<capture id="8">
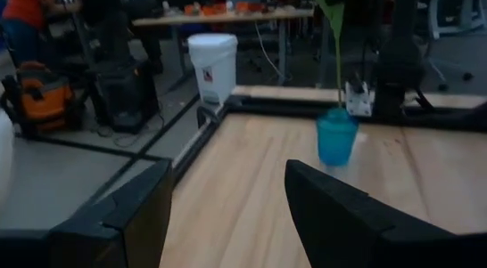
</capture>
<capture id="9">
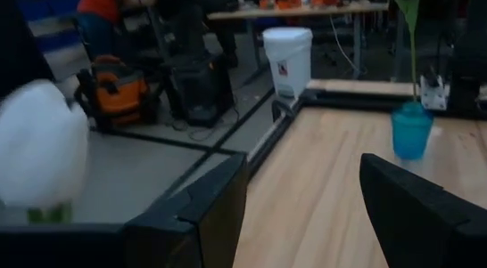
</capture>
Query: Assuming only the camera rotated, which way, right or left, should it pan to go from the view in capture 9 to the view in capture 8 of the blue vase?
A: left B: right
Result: B
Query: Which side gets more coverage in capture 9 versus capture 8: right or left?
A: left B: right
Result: A
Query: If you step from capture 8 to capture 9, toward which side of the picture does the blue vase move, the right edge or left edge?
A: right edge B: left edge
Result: A
